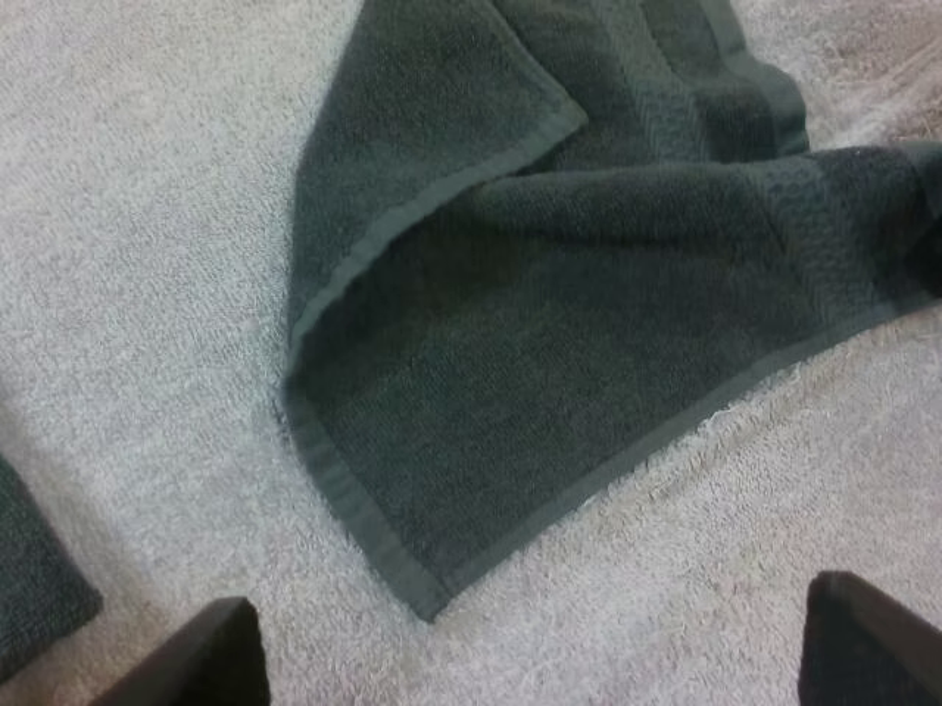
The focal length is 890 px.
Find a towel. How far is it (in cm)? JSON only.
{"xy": [574, 228], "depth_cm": 30.9}
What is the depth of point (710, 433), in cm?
31.5
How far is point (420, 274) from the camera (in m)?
0.305
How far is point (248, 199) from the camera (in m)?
0.313
